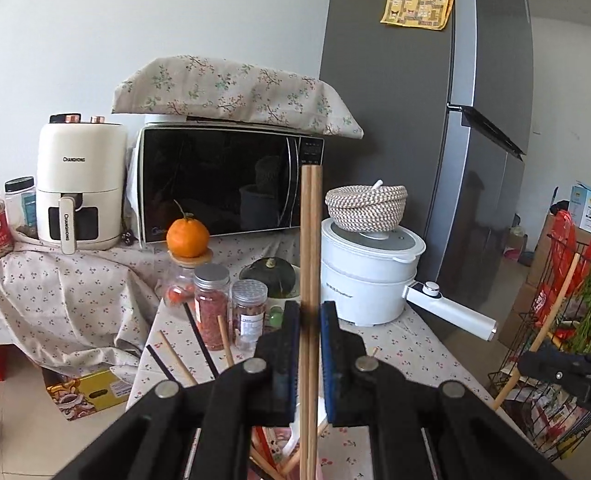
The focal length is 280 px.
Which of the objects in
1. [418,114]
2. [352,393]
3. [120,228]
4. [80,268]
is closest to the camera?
[352,393]

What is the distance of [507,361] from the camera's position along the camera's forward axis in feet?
1.635

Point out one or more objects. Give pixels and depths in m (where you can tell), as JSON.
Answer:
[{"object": "wire rack", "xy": [523, 345]}, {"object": "cherry-print tablecloth", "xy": [414, 345], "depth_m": 0.516}]

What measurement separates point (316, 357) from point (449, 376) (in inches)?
18.15

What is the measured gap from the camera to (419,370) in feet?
1.475

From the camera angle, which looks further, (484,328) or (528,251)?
(528,251)

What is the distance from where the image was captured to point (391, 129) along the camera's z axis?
723 millimetres

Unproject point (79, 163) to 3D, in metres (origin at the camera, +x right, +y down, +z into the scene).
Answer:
(-0.450, -0.156, 0.446)

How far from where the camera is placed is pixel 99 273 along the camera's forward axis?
50.0 centimetres

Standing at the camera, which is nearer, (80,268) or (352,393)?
(352,393)

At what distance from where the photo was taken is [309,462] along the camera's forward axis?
0.360 ft

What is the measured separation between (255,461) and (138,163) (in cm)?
54.6

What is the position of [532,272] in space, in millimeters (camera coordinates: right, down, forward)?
(951, 136, 843)

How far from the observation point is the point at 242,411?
6.2cm

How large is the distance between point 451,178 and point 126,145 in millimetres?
785

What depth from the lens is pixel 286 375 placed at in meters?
0.078

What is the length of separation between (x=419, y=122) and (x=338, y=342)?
0.722 m

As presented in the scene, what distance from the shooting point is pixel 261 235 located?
75.3 centimetres
